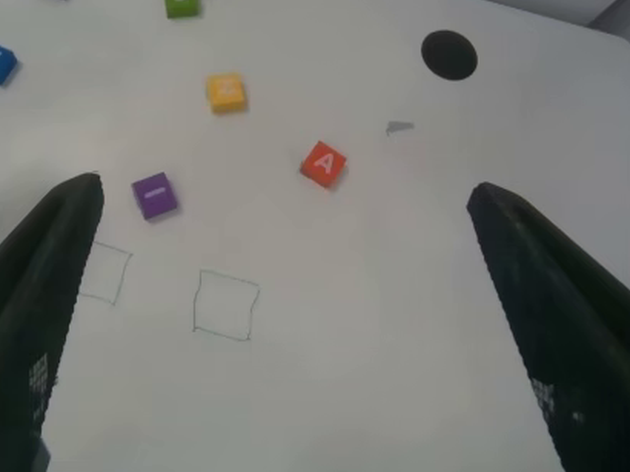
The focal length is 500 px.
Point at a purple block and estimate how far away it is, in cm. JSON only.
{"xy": [152, 188], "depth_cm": 41.4}
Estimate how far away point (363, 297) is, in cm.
42.3
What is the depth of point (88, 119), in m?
0.443
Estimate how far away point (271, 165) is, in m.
0.449
